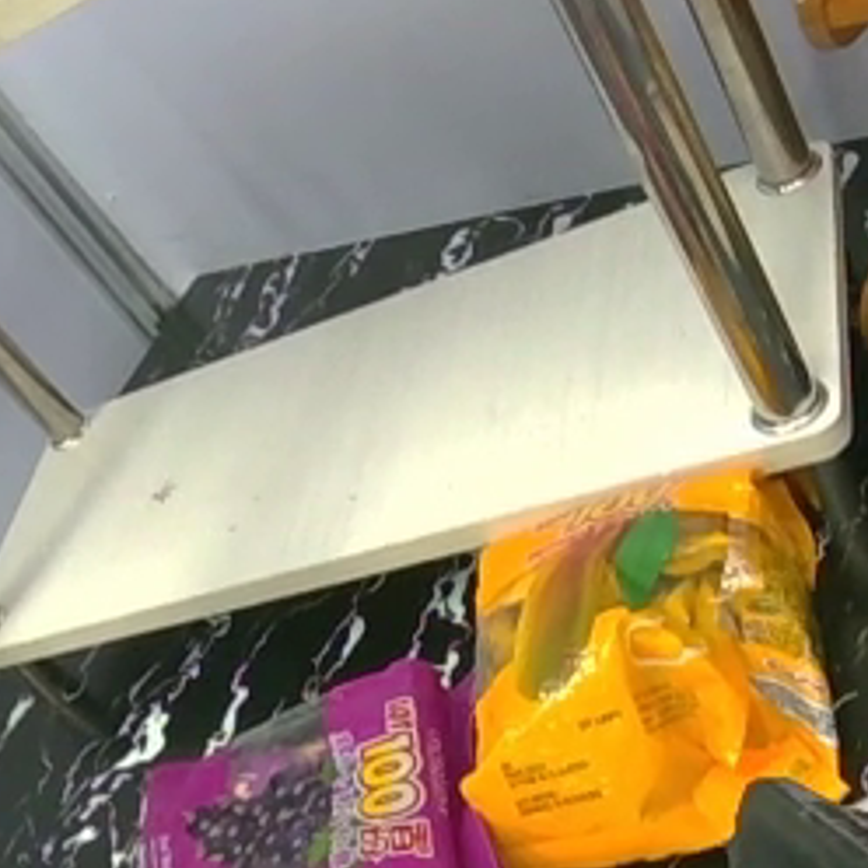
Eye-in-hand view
### Considering only horizontal position, should the orange bag at x=652, y=677 be moved right or left to be centred in the frame?
Left.

### Is the orange bag at x=652, y=677 slimmer than 30 centimeters?
Yes.

